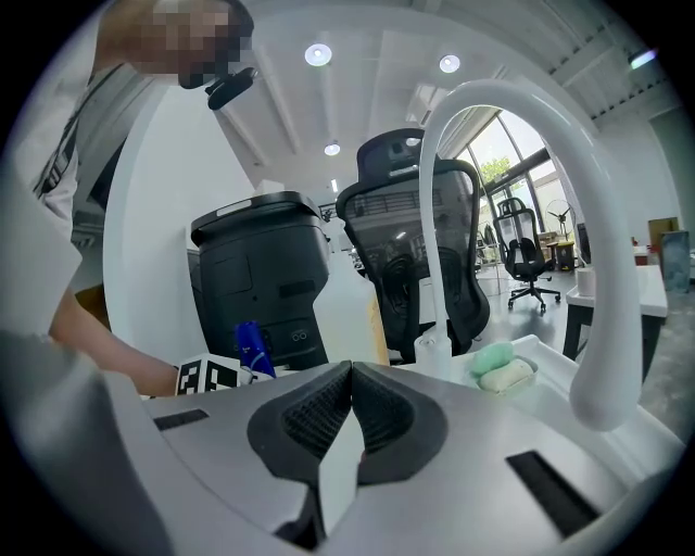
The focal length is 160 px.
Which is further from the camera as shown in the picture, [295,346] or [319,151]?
[319,151]

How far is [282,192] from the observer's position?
478 mm

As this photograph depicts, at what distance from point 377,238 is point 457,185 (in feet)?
1.114

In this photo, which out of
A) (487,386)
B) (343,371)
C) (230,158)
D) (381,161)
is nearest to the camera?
(343,371)

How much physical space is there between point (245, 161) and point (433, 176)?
694.5 centimetres

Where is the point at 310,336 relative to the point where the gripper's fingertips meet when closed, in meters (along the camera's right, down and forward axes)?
(-0.132, 0.140, 0.428)

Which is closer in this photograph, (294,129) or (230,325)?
(230,325)

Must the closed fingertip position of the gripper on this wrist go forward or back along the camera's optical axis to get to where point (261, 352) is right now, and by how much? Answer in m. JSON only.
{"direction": "forward", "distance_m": 0.207}

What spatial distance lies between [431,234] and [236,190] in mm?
3220

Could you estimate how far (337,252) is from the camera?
0.213 metres

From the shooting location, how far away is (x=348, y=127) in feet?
14.097

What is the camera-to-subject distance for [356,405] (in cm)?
9.4

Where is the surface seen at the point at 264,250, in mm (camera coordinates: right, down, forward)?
(-295, -100, 519)

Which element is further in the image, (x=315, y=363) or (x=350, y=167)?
(x=350, y=167)

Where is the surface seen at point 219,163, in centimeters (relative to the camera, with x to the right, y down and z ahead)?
(-196.9, -174.7, 176.9)

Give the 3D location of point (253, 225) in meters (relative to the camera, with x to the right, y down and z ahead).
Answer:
(-0.338, -0.188, 0.507)

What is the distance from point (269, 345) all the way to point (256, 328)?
9.88 inches

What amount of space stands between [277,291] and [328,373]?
1.621 ft

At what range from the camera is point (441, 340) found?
0.205 m

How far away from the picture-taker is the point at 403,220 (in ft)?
1.788

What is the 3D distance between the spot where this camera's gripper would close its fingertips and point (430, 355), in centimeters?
16.7

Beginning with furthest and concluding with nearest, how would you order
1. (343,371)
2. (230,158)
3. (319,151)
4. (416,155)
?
(319,151) > (230,158) > (416,155) > (343,371)

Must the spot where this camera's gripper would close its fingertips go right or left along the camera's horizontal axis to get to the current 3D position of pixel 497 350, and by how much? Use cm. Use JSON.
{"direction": "right", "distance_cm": 27.0}

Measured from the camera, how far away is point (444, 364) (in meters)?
0.205

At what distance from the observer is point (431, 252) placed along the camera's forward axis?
0.199 metres

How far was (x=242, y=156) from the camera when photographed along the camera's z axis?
4.331 m

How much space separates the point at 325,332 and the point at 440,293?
0.522 feet
